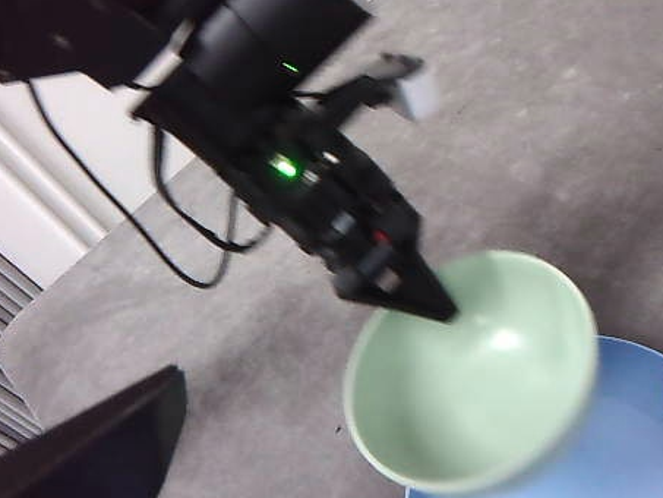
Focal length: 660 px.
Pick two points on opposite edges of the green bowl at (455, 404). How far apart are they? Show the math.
True size ≈ 13.9 cm
Edge pixels: (361, 452), (584, 299)
Size in pixels = √((584 - 361)² + (452 - 299)²) = 270 px
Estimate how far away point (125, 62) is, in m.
0.289
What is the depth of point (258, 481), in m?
0.486
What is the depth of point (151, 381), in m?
0.113
